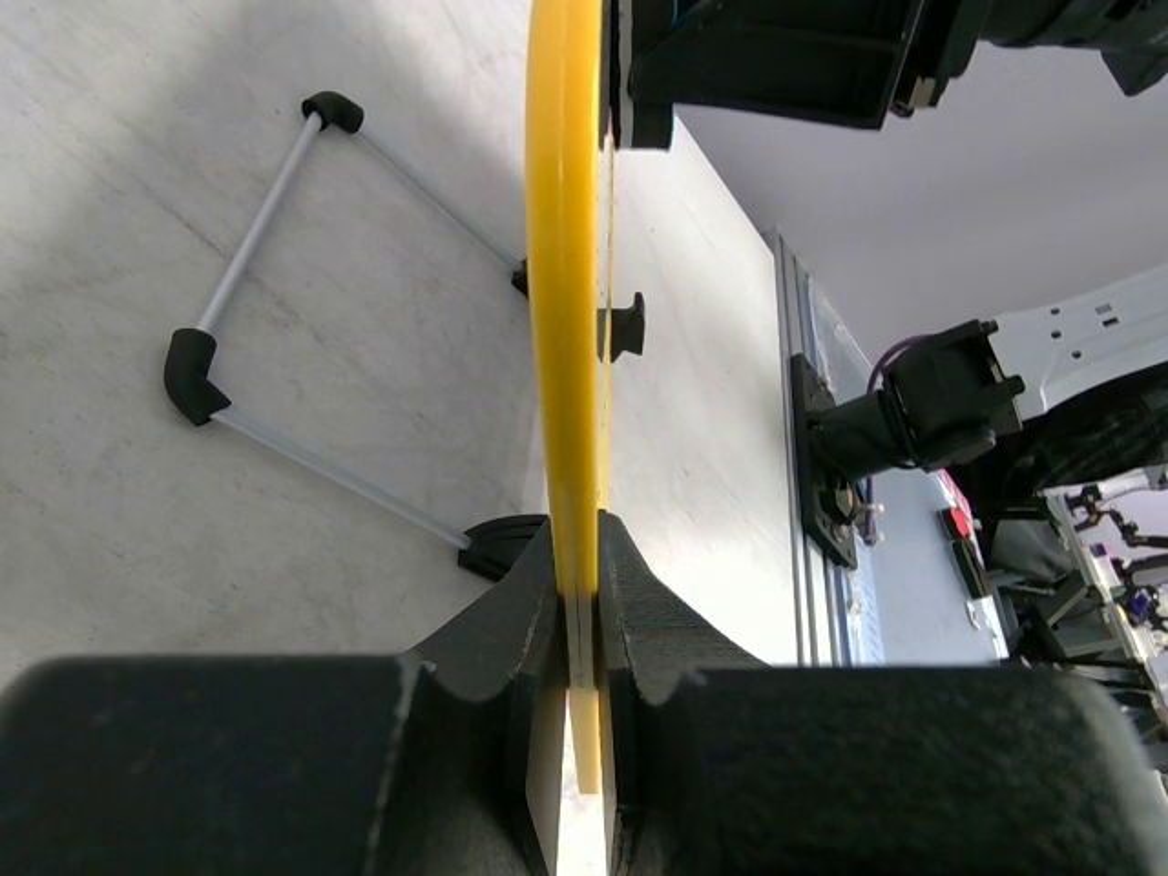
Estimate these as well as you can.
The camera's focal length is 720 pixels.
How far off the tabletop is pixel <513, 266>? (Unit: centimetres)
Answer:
0.0
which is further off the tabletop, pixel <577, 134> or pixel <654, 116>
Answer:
pixel <577, 134>
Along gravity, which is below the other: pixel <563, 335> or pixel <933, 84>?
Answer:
pixel <563, 335>
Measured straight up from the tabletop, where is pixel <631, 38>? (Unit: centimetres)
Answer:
11.3
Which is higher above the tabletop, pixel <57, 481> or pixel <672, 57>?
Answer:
pixel <672, 57>
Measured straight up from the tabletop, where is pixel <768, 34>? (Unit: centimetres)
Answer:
14.6
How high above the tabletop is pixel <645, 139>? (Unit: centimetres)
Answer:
9.8
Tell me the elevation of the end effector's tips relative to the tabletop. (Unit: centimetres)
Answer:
8.7
